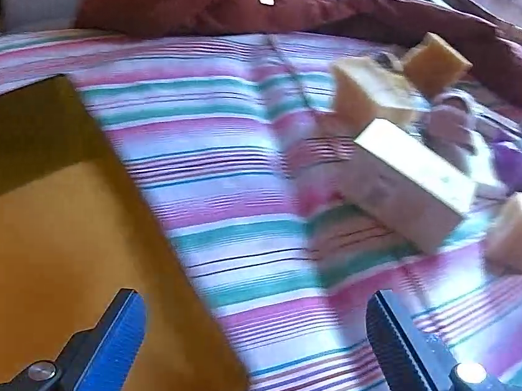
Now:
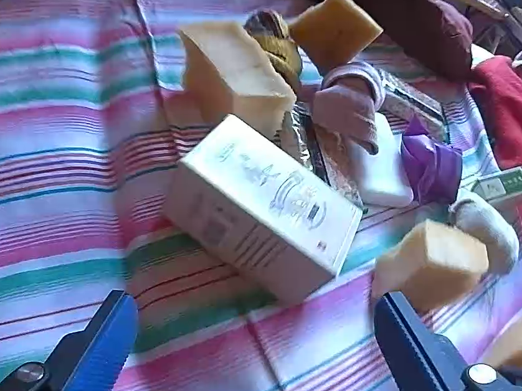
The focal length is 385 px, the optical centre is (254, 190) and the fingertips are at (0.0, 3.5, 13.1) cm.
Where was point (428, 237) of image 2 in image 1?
out of view
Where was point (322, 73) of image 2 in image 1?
[427, 99]
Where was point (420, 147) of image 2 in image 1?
[508, 149]
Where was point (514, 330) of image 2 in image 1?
out of view
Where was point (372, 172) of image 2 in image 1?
[474, 169]
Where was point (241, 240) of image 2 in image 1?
[398, 200]
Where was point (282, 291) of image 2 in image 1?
[424, 244]
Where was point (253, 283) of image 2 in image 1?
[403, 238]
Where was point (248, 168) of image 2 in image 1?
[401, 148]
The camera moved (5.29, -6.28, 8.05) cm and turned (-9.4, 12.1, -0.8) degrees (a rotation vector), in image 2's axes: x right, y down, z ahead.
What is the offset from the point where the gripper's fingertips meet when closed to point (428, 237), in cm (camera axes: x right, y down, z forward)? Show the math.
Same point in image 1: out of view, so can't triangulate
Estimated depth: about 21.6 cm
Right of the camera: about 10.6 cm
Down from the camera: about 2.9 cm
Offset = (right, down, depth) - fingertips = (10.6, 2.9, 21.6) - (0.0, 3.5, 13.1) = (10.6, -0.6, 8.5) cm
Between the fingers? no
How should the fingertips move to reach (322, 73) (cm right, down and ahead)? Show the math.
Same point in image 1: (427, 99)
Lens distortion: too large to triangulate
Estimated depth: about 33.3 cm
Right of the camera: about 6.1 cm
Down from the camera: about -10.6 cm
Offset = (right, down, depth) - fingertips = (6.1, -10.6, 33.3) - (0.0, 3.5, 13.1) = (6.1, -14.1, 20.2) cm
Between the fingers? no
